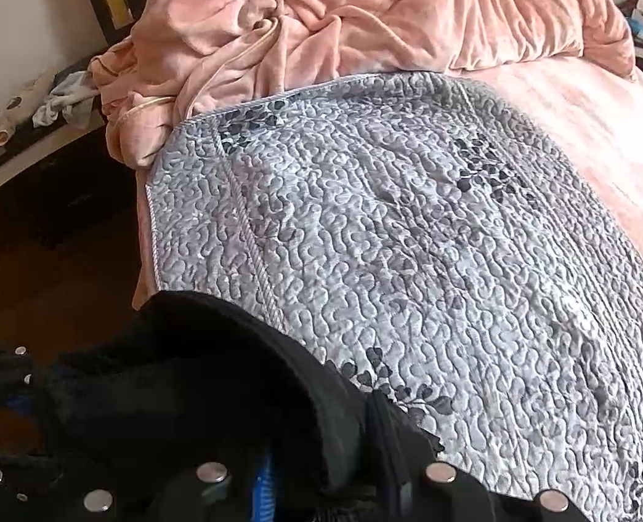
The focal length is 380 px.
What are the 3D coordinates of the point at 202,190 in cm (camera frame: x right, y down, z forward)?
(-20.1, -12.4, 62.0)

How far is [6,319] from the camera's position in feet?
3.422

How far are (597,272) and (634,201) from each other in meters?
0.258

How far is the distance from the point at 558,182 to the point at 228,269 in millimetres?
588

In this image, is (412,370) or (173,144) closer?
(412,370)

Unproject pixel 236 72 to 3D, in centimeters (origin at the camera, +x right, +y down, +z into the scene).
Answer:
(-14.4, -32.9, 58.6)

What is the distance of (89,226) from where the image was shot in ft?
3.889

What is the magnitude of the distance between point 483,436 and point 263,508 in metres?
0.413

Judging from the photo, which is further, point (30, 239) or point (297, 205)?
point (30, 239)

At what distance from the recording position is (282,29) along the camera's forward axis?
0.565 meters

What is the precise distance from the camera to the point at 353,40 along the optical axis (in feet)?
2.004

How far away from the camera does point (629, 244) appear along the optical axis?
0.521 m

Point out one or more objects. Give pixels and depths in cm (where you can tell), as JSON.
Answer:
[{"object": "dark nightstand", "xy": [35, 153], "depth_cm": 83.8}, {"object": "pants", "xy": [201, 375]}]

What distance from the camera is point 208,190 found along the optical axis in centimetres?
62.0

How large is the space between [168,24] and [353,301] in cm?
53.6

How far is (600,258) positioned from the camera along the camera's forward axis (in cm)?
50.8

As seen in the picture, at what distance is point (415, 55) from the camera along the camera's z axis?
0.620 m

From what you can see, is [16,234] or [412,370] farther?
[16,234]
